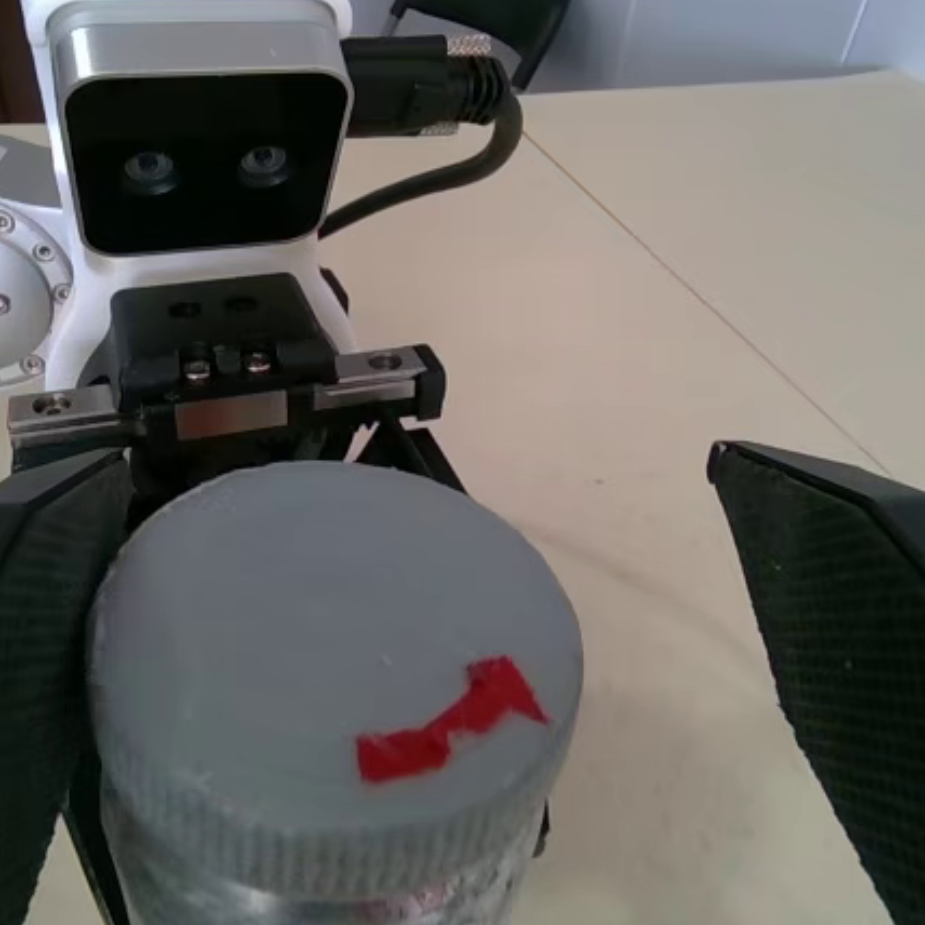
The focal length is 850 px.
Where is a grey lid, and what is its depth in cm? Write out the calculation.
Pixel: (329, 647)
Edge pixels: (89, 694), (580, 694)
Size in pixels = 580 - 89 = 491 px
Real size ~ 4.3 cm
Depth = focal length * real size / size in pixels = 850 * 4.3 / 491 = 7.4 cm
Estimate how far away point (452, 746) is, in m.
0.07
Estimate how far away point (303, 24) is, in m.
0.12
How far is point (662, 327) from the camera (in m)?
0.43
